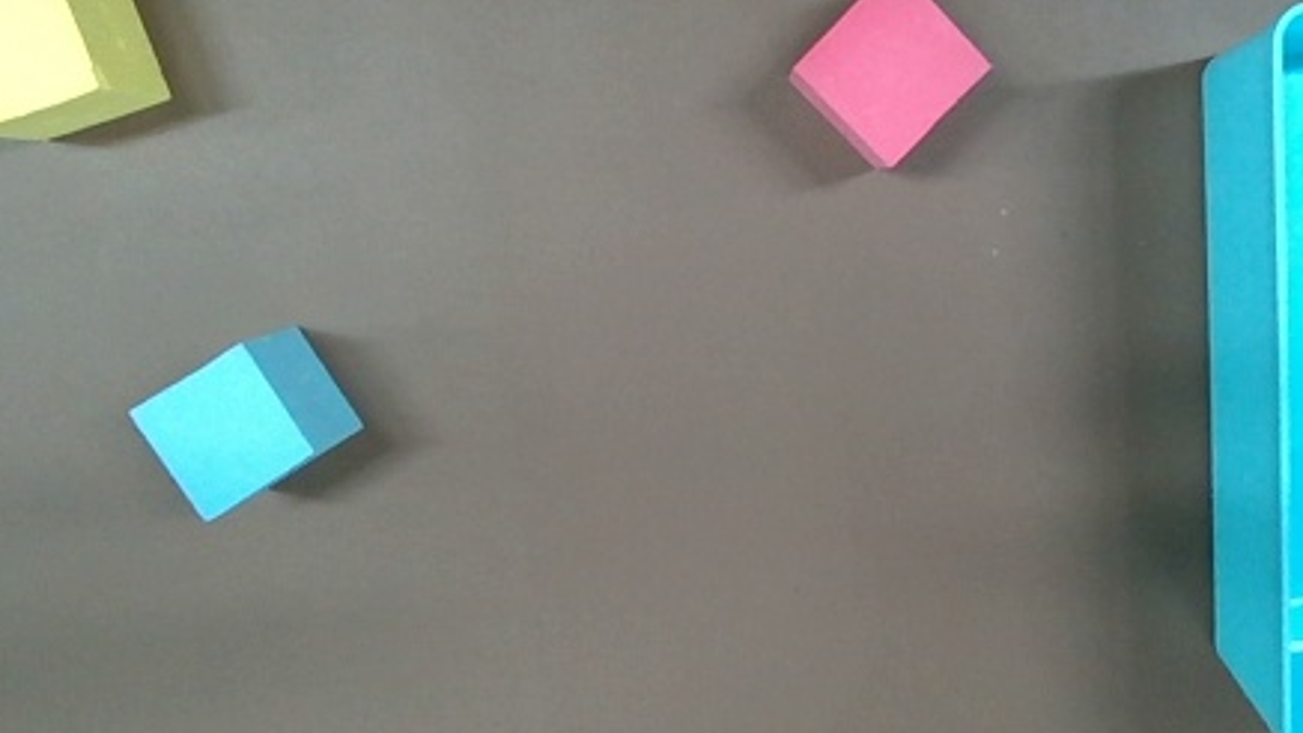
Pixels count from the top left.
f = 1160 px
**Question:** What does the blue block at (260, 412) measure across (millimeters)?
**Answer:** 79 mm

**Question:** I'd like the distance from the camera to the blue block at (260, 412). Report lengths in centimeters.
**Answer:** 49.2 cm

